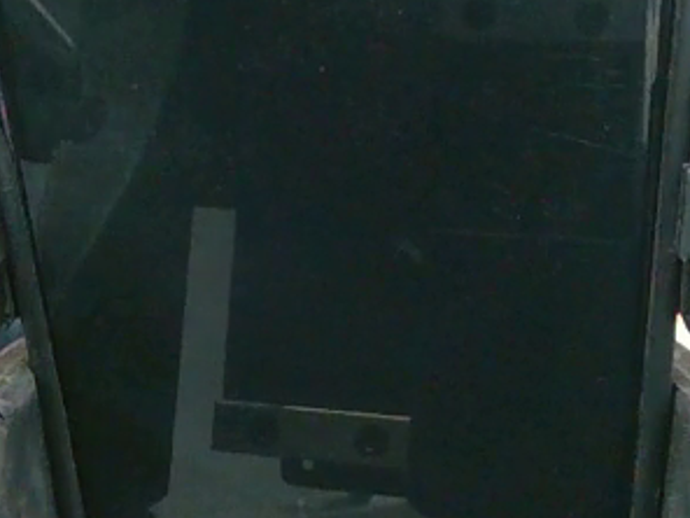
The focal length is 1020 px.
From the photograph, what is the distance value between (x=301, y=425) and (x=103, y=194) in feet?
0.11

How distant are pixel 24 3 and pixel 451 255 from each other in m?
0.05

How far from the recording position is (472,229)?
0.11 meters

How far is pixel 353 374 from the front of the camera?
0.12 m

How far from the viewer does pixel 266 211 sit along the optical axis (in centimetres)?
10.8

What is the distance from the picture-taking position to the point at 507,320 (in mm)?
111

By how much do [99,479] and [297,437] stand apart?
0.082ft

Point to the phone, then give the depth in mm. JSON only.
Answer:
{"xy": [341, 129], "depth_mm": 104}

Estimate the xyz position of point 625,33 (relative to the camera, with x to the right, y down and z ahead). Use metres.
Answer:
(0.027, -0.022, 0.098)

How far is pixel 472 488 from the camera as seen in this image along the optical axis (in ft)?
0.39

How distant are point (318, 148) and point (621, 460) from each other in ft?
0.17

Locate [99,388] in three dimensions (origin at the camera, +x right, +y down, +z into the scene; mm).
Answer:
(-28, 15, 118)

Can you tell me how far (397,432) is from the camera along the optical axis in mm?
118

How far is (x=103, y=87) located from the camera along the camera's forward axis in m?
0.10

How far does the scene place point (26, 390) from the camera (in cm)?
11.5
